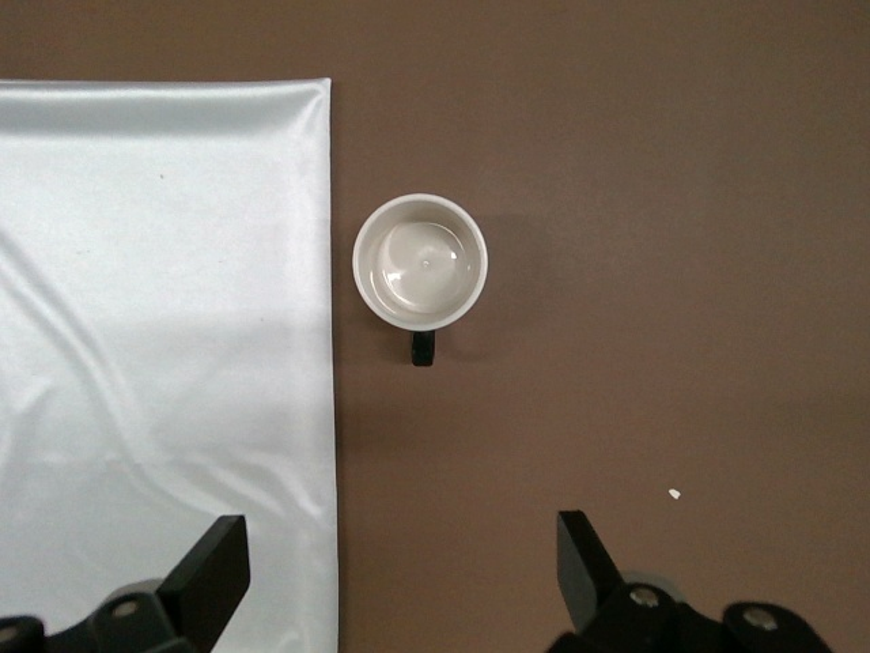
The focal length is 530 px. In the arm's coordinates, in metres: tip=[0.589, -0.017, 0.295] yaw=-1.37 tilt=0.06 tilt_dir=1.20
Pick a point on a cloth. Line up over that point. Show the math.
Cloth: at (167, 306)
Where the gripper would land: (439, 367)
Offset right in the picture: about -0.239 m
Offset up in the picture: about 0.056 m
Picture right, in the arm's axes = (cos(yaw), sin(yaw)) = (cos(-1.37), sin(-1.37)) = (0.199, -0.980)
Picture up, in the arm's axes = (-sin(yaw), cos(yaw)) = (0.980, 0.199)
Move = offset right * picture right + offset up * picture up = -0.239 * (0.199, -0.980) + 0.056 * (0.980, 0.199) = (0.007, 0.245) m
Target = tip + move = (0.589, -0.017) + (0.007, 0.245) = (0.596, 0.228) m
Length of the move = sqrt(0.007^2 + 0.245^2) = 0.245 m
Lined up already (within 0.02 m)? 0.245 >= 0.02, so no
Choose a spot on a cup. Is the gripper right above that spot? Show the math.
Cup: at (422, 261)
Where the gripper would land: (439, 367)
Offset right in the picture: about -0.014 m
Offset up in the picture: about 0.093 m
Picture right, in the arm's axes = (cos(yaw), sin(yaw)) = (cos(-1.37), sin(-1.37)) = (0.199, -0.980)
Picture up, in the arm's axes = (-sin(yaw), cos(yaw)) = (0.980, 0.199)
Move = offset right * picture right + offset up * picture up = -0.014 * (0.199, -0.980) + 0.093 * (0.980, 0.199) = (0.088, 0.032) m
Target = tip + move = (0.589, -0.017) + (0.088, 0.032) = (0.677, 0.015) m
Length of the move = sqrt(0.088^2 + 0.032^2) = 0.094 m
Lined up (within 0.02 m)? 0.094 >= 0.02, so no
